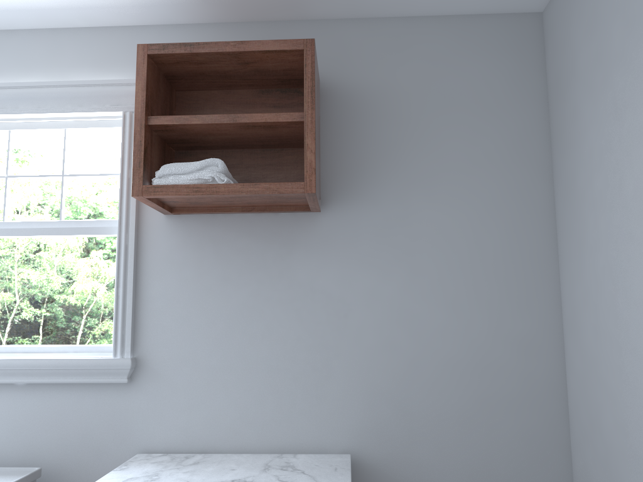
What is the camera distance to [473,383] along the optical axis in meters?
2.15

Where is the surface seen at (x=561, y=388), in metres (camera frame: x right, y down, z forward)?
(0.92, 0.57, 2.14)

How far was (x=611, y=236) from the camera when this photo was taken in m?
1.76

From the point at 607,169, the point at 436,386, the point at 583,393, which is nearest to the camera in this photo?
the point at 607,169

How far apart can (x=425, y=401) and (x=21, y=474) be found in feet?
5.02

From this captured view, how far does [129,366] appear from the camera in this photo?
2.18 meters

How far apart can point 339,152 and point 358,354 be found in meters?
0.82

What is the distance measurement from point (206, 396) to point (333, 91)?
4.41 feet

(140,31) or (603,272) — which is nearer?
(603,272)

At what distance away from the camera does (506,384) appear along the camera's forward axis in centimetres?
215

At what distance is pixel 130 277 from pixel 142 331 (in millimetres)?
225

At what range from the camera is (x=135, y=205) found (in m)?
2.29

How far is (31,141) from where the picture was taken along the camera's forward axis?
14.5 meters

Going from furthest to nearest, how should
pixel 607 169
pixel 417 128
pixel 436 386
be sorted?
pixel 417 128, pixel 436 386, pixel 607 169

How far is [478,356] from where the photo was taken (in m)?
2.17

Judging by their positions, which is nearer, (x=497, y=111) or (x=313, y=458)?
(x=313, y=458)

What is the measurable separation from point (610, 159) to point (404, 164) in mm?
777

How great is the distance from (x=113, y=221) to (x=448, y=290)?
143 centimetres

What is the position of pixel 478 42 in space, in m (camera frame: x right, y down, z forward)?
(0.66, -0.83, 2.34)

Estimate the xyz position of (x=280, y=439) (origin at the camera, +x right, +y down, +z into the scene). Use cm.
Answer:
(-16, 77, 216)

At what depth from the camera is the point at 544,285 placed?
2191 millimetres

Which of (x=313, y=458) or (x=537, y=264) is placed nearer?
(x=313, y=458)

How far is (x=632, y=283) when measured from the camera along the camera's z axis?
1.63 meters
